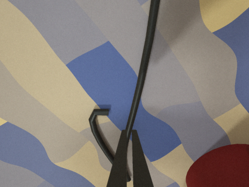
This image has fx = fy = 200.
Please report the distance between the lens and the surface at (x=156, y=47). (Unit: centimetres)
14.0 cm

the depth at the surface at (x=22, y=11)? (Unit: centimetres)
12.7 cm

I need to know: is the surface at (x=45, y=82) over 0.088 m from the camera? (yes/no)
yes

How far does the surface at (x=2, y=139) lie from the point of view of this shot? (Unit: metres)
0.179 m

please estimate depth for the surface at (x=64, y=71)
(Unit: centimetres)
14.8 cm

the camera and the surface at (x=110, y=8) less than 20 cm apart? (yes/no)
yes

